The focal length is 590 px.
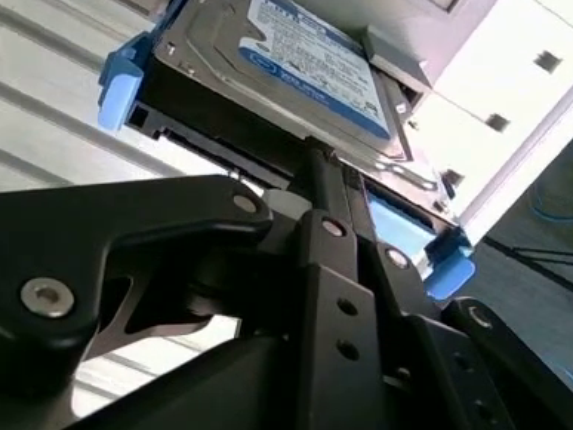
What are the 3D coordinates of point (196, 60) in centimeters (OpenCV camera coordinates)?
(-2.5, -4.2, 16.1)

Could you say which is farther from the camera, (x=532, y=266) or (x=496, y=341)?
(x=532, y=266)

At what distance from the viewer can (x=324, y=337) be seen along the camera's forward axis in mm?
84

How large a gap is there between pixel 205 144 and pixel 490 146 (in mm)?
220

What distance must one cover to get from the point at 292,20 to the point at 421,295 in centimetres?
16.6

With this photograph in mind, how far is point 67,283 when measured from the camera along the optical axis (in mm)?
77

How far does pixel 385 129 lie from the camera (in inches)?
7.96

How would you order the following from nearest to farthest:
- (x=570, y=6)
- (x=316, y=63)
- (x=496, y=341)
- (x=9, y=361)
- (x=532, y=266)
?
(x=9, y=361)
(x=496, y=341)
(x=316, y=63)
(x=570, y=6)
(x=532, y=266)

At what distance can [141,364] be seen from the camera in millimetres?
425

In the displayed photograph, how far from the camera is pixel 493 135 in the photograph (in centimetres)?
33.1

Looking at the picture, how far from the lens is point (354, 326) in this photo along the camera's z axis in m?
0.090

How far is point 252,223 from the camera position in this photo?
109mm

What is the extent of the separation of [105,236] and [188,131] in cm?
7.7

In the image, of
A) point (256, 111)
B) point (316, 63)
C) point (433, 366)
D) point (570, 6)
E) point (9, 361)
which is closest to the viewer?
point (9, 361)

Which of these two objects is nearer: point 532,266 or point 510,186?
point 510,186

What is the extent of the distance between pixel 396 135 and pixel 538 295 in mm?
1385

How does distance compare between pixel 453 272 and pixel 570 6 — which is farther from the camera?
pixel 570 6

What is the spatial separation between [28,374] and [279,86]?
0.127m

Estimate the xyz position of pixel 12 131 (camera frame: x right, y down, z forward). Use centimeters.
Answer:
(-15.5, -4.7, 32.9)

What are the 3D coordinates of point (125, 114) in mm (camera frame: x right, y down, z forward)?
(-41, -26, 150)

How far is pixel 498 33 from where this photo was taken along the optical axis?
300 mm

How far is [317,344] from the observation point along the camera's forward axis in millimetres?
82

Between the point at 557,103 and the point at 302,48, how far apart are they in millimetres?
173
